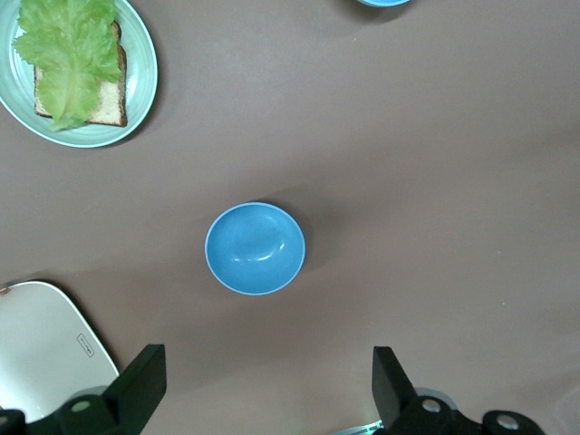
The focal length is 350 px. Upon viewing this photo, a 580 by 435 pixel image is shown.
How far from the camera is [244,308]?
0.557 m

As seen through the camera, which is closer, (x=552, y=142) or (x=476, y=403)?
(x=552, y=142)

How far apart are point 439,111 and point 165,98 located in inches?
14.79

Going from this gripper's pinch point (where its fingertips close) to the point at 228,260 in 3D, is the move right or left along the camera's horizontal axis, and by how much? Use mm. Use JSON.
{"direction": "left", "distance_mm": 81}

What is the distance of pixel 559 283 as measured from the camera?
58.9 centimetres

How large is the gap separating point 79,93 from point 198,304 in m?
0.330

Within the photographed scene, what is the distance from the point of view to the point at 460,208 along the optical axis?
1.759 ft

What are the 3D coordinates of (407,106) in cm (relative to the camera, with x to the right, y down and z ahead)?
(15.9, -16.0, 48.6)

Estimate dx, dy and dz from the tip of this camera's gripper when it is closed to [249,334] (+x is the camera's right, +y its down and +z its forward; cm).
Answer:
(-6.0, 12.3, 40.7)

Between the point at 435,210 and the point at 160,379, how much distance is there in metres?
0.480

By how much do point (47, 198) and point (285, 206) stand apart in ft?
1.087

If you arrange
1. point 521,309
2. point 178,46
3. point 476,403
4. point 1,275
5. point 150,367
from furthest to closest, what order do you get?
point 476,403 → point 521,309 → point 1,275 → point 178,46 → point 150,367

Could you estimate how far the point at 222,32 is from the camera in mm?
442

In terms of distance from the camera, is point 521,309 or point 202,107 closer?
point 202,107

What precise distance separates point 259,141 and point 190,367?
0.386 meters

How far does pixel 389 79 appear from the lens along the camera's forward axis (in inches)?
18.64

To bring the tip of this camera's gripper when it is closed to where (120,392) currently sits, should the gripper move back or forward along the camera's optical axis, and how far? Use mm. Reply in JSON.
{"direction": "back", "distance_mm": 50}

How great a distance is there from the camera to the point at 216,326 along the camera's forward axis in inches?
22.16

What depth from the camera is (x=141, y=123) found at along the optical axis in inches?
18.34

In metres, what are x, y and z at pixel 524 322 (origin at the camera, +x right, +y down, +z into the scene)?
(0.403, 0.175, 0.606)

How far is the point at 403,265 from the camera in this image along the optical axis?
1.824ft

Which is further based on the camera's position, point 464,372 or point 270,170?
point 464,372

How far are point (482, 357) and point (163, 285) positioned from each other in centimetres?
56.2

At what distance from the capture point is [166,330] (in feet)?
1.830

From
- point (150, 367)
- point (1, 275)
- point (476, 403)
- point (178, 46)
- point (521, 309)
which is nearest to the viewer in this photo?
point (150, 367)

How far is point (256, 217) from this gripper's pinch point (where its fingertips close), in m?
0.341

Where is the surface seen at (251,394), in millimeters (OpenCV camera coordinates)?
(-72, 301, 607)
